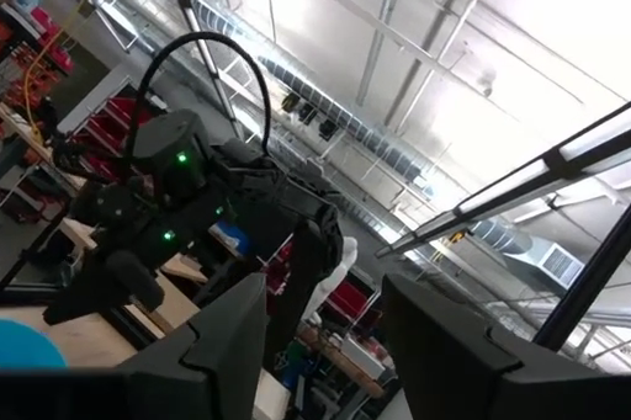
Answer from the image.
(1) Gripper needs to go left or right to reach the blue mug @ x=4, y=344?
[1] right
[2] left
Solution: 2
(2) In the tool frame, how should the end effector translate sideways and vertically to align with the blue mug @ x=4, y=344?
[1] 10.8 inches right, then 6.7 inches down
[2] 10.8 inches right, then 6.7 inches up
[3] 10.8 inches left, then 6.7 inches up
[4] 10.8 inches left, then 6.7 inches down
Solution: 4
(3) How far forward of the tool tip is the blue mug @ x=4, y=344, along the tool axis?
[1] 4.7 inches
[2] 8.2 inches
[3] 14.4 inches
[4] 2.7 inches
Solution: 2
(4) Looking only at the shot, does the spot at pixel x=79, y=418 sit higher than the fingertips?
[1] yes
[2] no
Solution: 2
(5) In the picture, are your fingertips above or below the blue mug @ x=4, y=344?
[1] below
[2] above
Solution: 2
